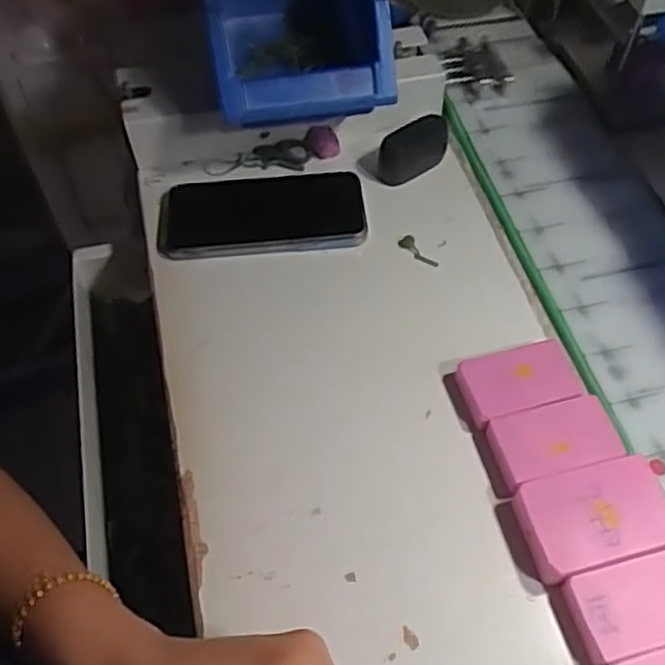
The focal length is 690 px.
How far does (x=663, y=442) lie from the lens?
0.404m

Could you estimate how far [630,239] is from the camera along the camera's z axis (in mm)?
499

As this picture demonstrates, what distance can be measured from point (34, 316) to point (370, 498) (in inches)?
47.30

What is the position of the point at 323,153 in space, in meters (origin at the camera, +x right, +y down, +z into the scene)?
(-0.007, -0.144, 0.569)

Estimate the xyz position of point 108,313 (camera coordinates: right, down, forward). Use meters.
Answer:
(-0.190, -0.015, 0.596)

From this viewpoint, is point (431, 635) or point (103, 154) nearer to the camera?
point (431, 635)

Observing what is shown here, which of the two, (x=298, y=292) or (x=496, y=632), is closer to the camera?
(x=496, y=632)

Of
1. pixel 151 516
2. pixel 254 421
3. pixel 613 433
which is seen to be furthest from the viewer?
pixel 151 516

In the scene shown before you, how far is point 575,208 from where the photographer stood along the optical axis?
1.688 feet

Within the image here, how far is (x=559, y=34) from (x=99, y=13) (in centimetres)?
51.1

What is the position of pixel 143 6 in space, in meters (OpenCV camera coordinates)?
(-0.198, -0.340, 0.757)

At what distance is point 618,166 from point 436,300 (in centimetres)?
21.3

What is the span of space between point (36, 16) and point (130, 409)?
0.608 meters

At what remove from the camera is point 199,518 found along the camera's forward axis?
39.1 cm

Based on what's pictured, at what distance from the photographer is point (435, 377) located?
441 millimetres

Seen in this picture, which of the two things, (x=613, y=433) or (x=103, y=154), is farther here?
(x=103, y=154)

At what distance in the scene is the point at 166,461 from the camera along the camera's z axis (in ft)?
1.680

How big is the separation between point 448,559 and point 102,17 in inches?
28.76

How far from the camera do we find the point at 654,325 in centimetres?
45.3

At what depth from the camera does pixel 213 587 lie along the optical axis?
36.6cm

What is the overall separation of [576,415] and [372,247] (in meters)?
0.193

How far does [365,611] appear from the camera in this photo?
35.8 centimetres

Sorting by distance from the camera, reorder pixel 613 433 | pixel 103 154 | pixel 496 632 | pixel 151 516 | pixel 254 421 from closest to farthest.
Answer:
pixel 496 632
pixel 613 433
pixel 254 421
pixel 151 516
pixel 103 154
